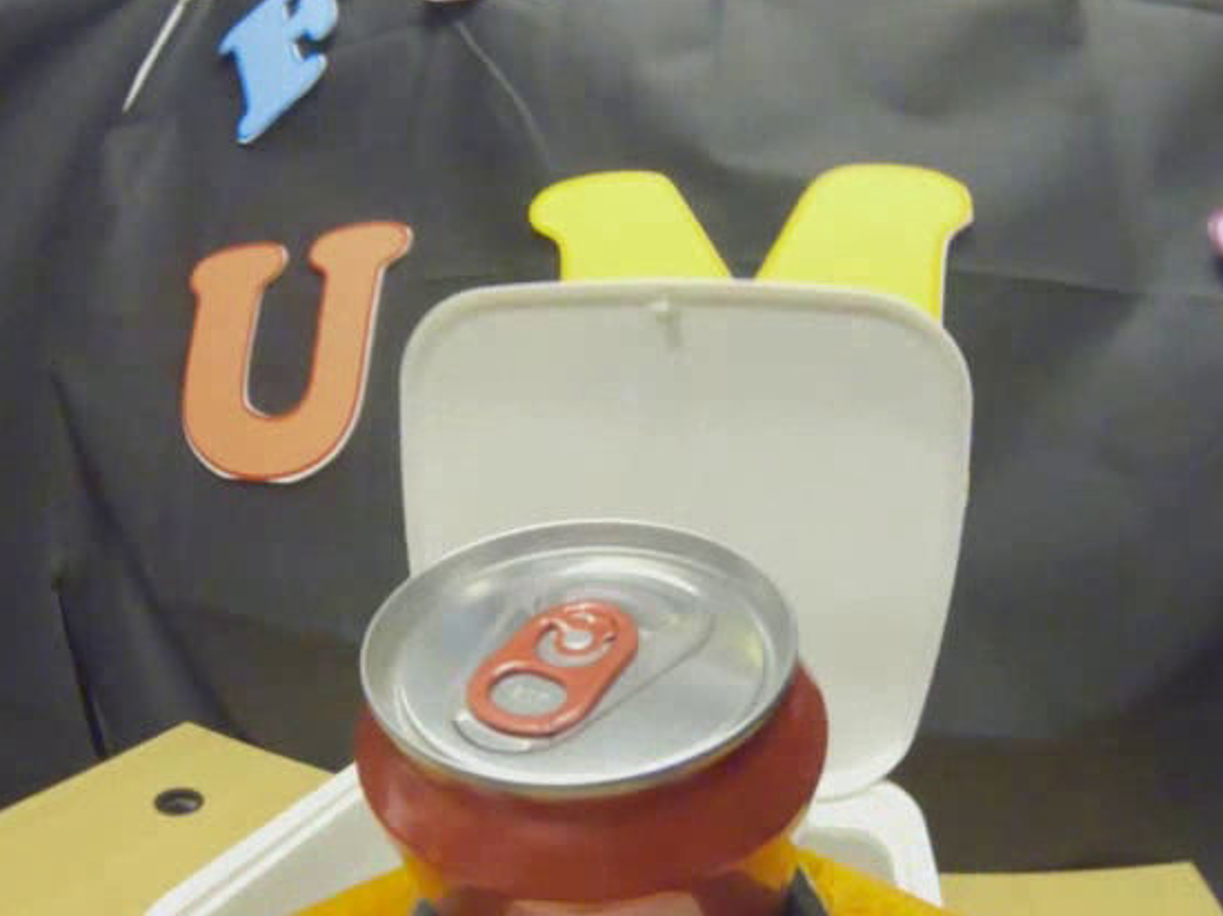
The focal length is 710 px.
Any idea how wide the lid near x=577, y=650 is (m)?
~0.054 m
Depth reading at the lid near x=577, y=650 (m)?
~0.086 m
